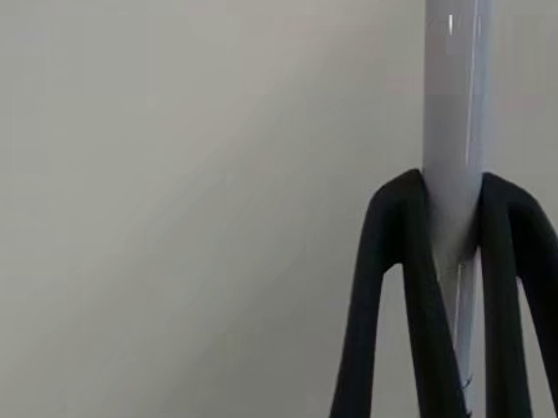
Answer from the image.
Distance of point x=359, y=15 from the lens? [mm] Format: JSON Answer: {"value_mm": 216}
Give me the direct distance from point x=29, y=29 to point x=329, y=271. [mm] Format: JSON Answer: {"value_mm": 98}
Distance of point x=395, y=386 from the lens? [mm] Format: JSON Answer: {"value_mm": 222}
Let me check the distance from point x=34, y=153 to point x=212, y=23. [mm] Format: JSON Answer: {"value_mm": 56}
